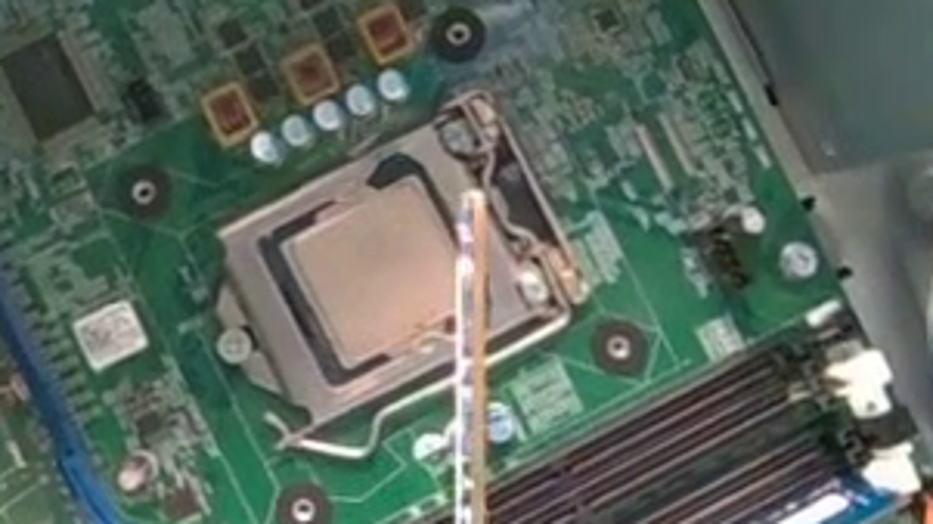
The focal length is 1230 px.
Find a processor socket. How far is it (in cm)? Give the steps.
Position in the image: (342, 268)
Edge pixels: (242, 369), (543, 202)
Span in pixels = √((543 - 242)² + (369 - 202)²) = 344 px
True span ≈ 7.3 cm
Depth = focal length × true span / span in pixels = 1230 × 7.3 / 344 = 26.1 cm
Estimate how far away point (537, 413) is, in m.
0.26
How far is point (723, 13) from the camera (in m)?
0.27
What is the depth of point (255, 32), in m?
0.26
